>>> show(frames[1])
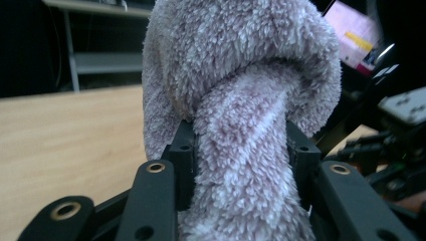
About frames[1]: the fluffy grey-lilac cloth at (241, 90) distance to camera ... 8.6 cm.
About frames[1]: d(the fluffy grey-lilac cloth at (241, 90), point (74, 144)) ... 32.1 cm.
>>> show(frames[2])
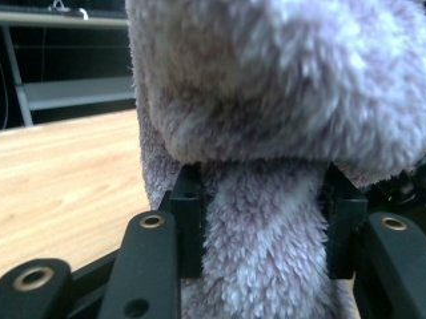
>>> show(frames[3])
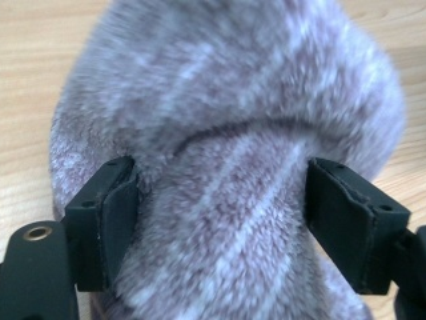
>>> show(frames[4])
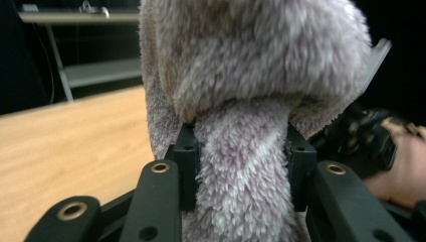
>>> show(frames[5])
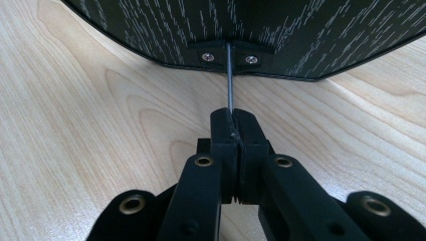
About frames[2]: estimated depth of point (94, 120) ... 52.3 cm.
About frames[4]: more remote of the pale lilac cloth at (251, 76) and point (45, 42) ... Point (45, 42).
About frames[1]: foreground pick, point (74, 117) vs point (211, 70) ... Point (211, 70).
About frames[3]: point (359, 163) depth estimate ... 10.9 cm.
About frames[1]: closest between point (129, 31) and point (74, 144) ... Point (74, 144).
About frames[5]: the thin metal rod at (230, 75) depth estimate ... 10.2 cm.
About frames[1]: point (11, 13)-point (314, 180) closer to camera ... Point (314, 180).
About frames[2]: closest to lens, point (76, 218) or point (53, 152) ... Point (76, 218).
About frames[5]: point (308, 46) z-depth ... 10.7 cm.
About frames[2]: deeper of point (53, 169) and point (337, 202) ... Point (53, 169).
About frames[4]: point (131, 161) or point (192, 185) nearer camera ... Point (192, 185).
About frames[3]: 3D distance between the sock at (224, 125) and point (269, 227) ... 3.4 cm.
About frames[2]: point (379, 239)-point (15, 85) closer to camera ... Point (379, 239).
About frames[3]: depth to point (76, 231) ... 6.5 cm.
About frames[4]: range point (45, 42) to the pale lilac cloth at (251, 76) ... 184.1 cm.
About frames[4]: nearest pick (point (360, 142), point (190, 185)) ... Point (190, 185).
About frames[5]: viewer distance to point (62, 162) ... 11.3 cm.
